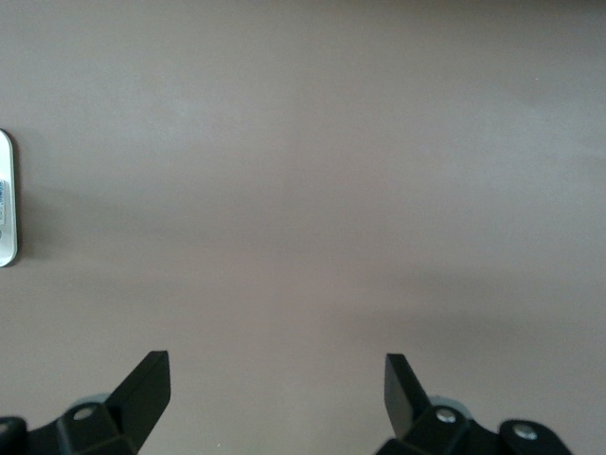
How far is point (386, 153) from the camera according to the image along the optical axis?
559 mm

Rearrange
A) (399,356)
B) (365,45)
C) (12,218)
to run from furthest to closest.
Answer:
(12,218)
(365,45)
(399,356)

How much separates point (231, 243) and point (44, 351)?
0.375 meters

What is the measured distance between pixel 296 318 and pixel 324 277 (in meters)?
0.084

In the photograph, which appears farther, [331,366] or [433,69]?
[331,366]

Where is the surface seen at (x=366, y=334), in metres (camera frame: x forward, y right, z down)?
(0.603, 0.101, 0.173)

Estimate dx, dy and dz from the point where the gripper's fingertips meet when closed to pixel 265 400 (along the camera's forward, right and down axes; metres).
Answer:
(0.460, -0.057, 0.233)

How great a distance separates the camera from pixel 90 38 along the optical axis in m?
0.537

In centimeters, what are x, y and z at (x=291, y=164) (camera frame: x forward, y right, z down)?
(56.3, -2.2, -9.9)

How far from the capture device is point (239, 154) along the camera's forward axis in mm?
561

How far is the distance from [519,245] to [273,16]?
51.5 cm

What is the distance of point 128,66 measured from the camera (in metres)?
0.543

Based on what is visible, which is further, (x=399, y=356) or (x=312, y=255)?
(x=312, y=255)

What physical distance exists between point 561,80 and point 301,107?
0.388m

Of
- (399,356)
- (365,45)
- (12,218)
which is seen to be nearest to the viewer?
(399,356)

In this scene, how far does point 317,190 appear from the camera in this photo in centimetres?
56.8

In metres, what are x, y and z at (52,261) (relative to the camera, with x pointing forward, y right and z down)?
(0.590, -0.411, 0.052)

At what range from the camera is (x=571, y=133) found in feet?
1.808

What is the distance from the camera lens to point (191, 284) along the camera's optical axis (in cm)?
59.3

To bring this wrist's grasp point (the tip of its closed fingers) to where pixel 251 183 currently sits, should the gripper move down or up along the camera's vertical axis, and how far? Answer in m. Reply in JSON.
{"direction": "up", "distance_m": 0.130}

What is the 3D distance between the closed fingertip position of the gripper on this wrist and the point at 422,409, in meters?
0.070

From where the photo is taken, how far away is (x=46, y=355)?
615mm

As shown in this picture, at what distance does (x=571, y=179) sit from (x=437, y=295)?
271 mm

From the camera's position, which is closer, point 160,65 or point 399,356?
point 399,356

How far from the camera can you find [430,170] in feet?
1.843

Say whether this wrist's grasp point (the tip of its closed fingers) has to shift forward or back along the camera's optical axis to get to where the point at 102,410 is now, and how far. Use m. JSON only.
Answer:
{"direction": "back", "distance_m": 0.056}

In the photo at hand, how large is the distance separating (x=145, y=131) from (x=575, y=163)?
661 millimetres
